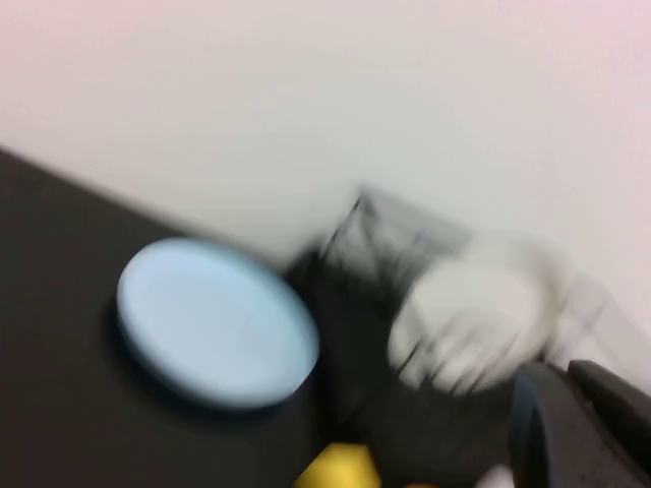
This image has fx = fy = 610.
Relative to the camera, the surface at 486,120 sits at a depth of 68 centimeters.
The photo places the surface at 187,455 at a depth of 45 centimeters.
The z-distance from the camera to the surface at 523,185 is 74 centimeters.
From the viewpoint of this photo, the surface at 520,316 is 65 centimeters away.
The distance between the lens and the surface at 150,235 is 64 centimeters.
A string stretched from the surface at 78,105 to the surface at 150,235 would measure 14 centimeters.
Of the two, the surface at 78,105 and the surface at 16,446, the farther is the surface at 78,105.
